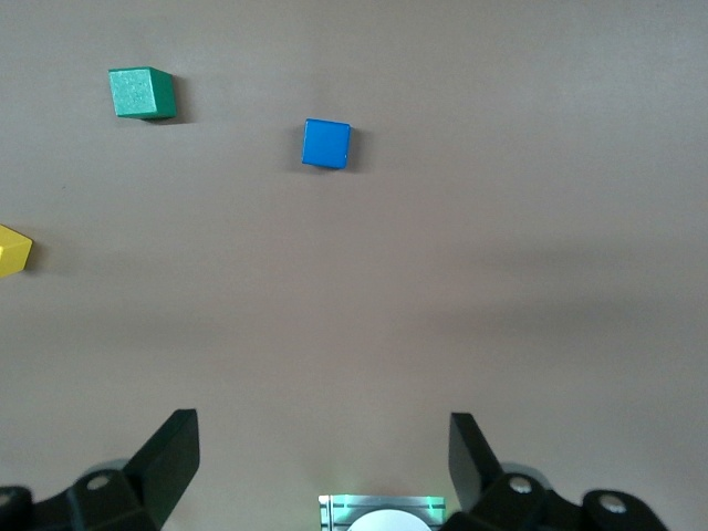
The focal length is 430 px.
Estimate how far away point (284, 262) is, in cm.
56.9
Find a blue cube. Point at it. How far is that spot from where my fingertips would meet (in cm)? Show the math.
Where the fingertips would meet: pixel (328, 423), depth ≈ 16.4 cm
Blue cube: pixel (326, 144), depth ≈ 48.2 cm
Forward = object depth - fingertip depth = 48.2 - 16.4 = 31.8 cm
Right of the fingertips ≈ -2.3 cm
Down from the fingertips ≈ -19.8 cm
Straight-line distance = sqrt(forward^2 + right^2 + down^2) = sqrt(31.8^2 + (-2.3)^2 + (-19.8)^2) = 37.5 cm
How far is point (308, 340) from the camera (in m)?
0.597
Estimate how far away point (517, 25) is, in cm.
48.6
